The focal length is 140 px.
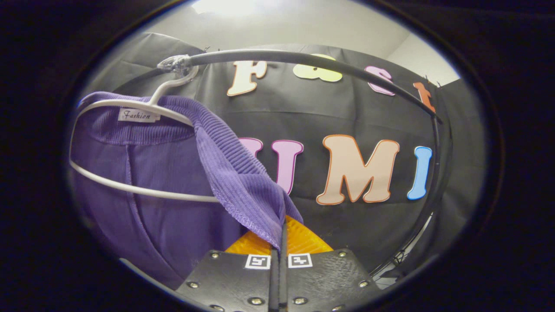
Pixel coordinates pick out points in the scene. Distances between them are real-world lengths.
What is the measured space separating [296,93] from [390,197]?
658 mm

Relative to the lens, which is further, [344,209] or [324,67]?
[344,209]

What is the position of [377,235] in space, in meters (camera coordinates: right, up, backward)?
(0.465, -0.408, -0.431)

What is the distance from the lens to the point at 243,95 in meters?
0.584

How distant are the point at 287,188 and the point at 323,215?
19.0cm

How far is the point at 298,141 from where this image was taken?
504 millimetres

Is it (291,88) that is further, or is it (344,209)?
(291,88)

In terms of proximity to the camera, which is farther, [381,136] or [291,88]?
[291,88]

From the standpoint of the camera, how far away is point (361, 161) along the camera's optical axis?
44.2 cm

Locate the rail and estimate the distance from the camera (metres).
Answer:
(303, 56), 0.111 metres

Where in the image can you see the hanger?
(143,105)

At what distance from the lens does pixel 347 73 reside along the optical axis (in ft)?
0.400

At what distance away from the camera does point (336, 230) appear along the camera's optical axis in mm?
470

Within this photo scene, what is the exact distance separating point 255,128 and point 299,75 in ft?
1.194

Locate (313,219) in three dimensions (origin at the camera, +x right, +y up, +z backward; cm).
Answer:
(13.8, -27.1, -49.1)

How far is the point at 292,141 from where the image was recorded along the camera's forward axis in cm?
50.6

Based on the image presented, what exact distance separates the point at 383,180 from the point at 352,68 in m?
0.511

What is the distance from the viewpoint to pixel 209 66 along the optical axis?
2.247 feet

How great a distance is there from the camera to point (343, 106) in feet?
1.563
